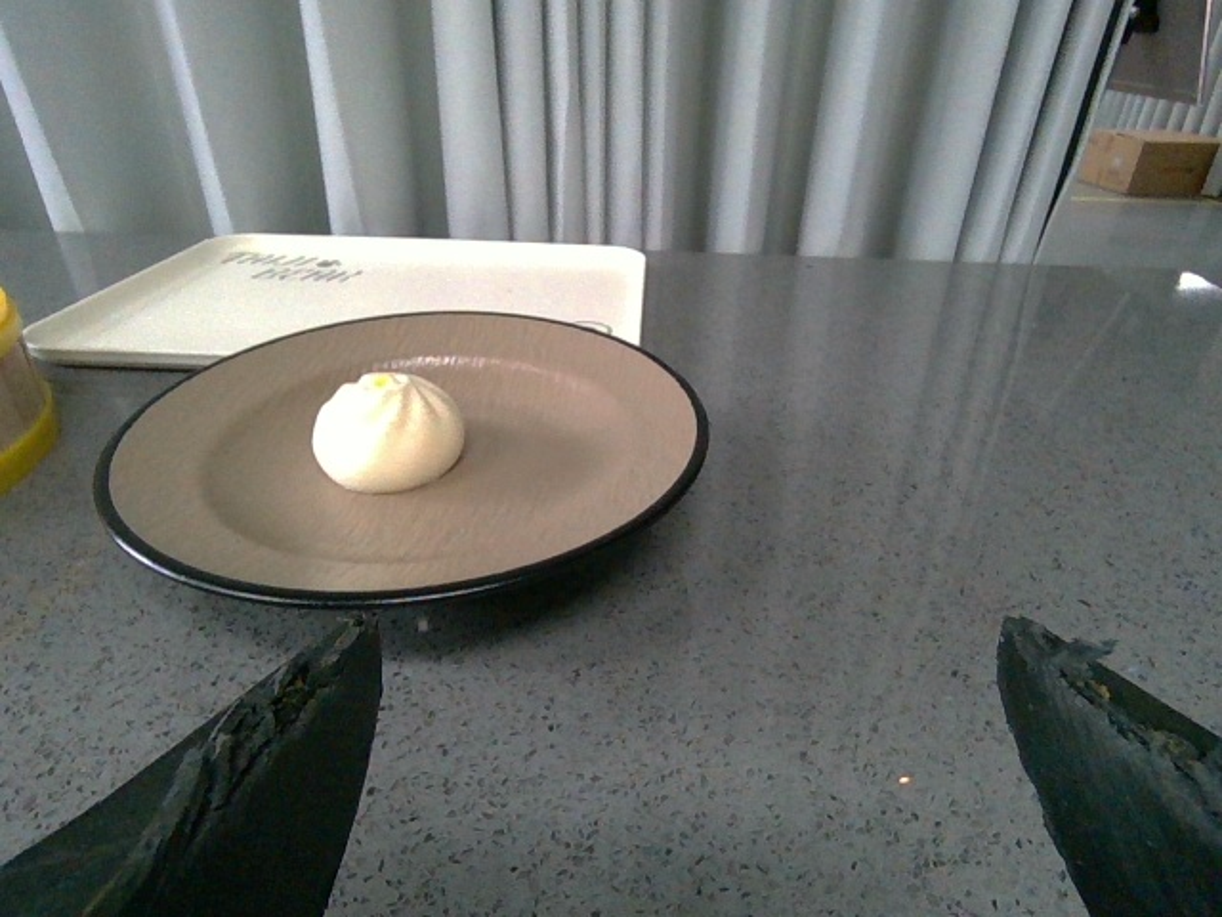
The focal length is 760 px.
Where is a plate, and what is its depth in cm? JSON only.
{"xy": [587, 434], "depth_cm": 33.9}
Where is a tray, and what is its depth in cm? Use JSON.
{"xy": [231, 295], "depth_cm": 59.3}
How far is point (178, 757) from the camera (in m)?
0.07
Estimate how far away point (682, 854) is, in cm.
19.8
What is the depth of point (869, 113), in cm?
65.7
